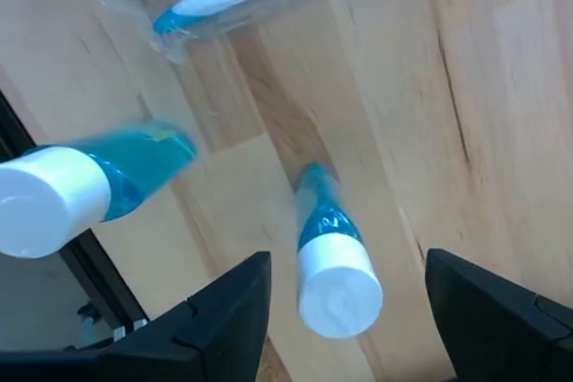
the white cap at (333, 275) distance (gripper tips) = 18 millimetres
